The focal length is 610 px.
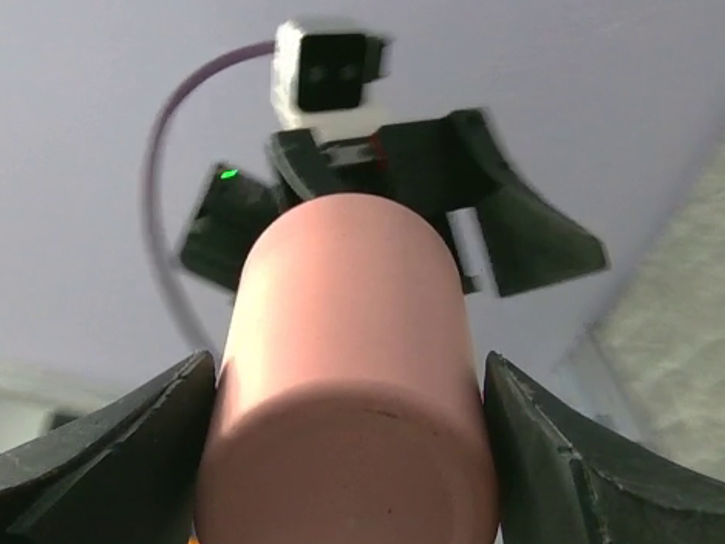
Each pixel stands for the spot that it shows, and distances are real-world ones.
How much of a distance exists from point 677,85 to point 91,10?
60.9 cm

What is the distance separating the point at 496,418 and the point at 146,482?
0.066 m

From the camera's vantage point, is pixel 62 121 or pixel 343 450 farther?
pixel 62 121

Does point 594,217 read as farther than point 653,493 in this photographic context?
Yes

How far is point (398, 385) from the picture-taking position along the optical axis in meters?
0.111

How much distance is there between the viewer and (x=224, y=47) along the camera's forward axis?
2.040 feet

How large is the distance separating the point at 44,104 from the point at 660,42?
649 mm

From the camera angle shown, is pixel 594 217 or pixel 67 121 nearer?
pixel 67 121

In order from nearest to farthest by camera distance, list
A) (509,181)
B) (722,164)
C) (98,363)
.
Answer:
(509,181), (722,164), (98,363)

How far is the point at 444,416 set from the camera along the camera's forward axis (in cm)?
11.1

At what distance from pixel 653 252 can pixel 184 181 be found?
56.0cm

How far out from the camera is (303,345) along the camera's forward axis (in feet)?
0.398

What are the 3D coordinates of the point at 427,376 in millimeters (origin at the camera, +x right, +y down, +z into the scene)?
(13, 20, 117)

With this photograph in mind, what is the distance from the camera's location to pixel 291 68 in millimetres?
307

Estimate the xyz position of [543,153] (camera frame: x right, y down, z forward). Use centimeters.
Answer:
(20.5, -13.4, 68.9)

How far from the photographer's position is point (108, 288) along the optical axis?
769mm

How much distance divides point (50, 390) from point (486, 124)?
742 millimetres

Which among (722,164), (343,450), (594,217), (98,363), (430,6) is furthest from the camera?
(98,363)

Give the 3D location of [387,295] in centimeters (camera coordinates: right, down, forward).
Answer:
(0.6, 0.6, 14.0)

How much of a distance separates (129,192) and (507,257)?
1.762 feet

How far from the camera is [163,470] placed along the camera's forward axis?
106mm

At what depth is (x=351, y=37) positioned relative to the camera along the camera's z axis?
30.6cm

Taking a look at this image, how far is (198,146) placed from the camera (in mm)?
671
